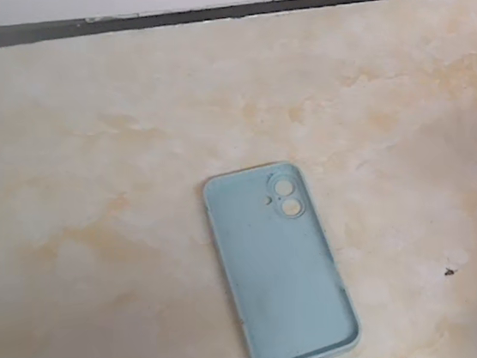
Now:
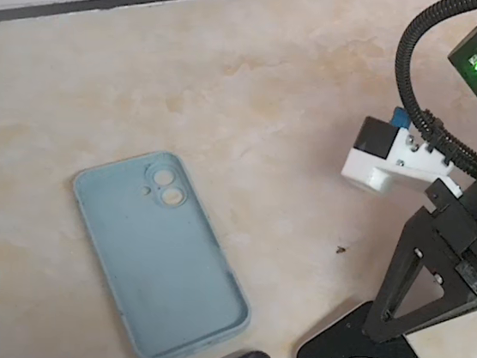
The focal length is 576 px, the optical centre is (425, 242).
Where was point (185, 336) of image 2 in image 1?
[299, 348]
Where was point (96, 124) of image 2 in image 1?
[225, 131]
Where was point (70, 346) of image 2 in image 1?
[194, 349]
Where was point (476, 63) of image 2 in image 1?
moved
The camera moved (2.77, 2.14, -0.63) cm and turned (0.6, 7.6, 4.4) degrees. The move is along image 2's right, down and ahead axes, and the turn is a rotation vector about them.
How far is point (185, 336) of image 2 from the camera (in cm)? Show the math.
Same point in image 1: (299, 348)
Lens distortion: small, but non-square pixels can throw off triangulation
Depth by eye ≈ 37.3 cm
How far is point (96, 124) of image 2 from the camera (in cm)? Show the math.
Same point in image 1: (225, 131)
Lens distortion: small, but non-square pixels can throw off triangulation
Depth by eye ≈ 44.1 cm
